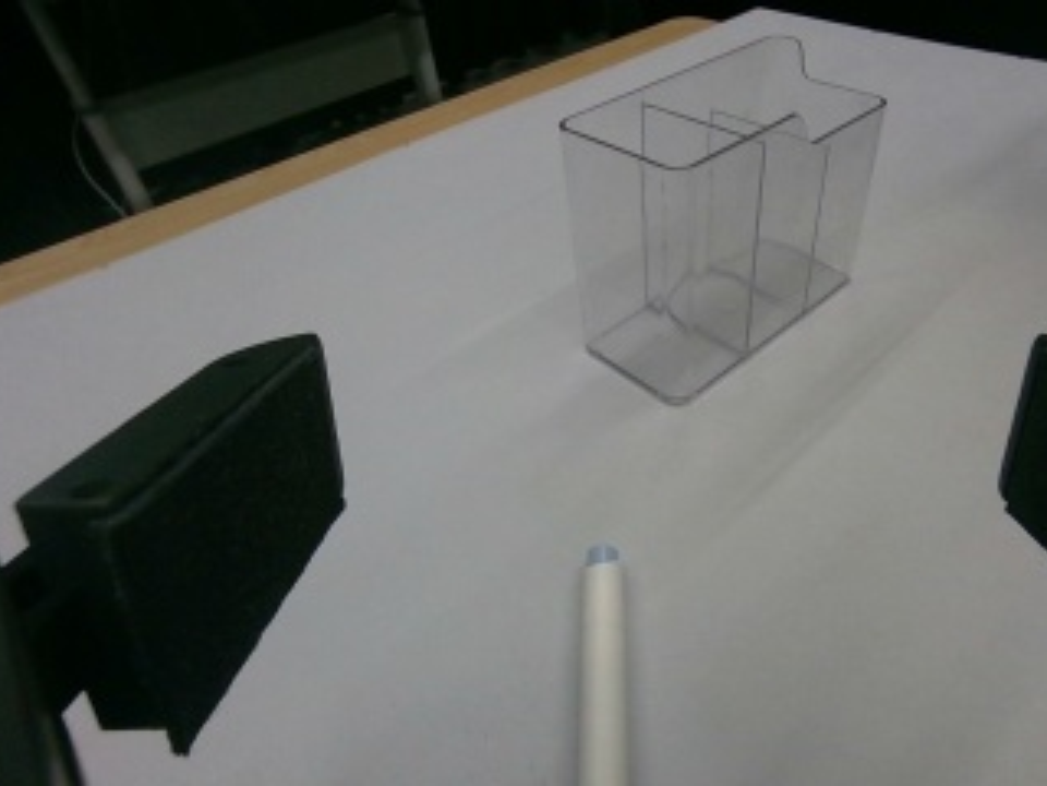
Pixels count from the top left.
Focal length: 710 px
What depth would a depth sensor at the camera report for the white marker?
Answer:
roughly 20.6 centimetres
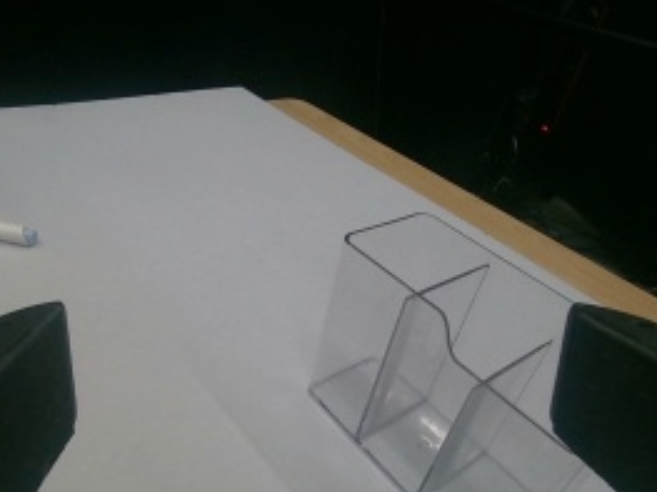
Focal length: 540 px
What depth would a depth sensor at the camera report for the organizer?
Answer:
roughly 20.8 centimetres
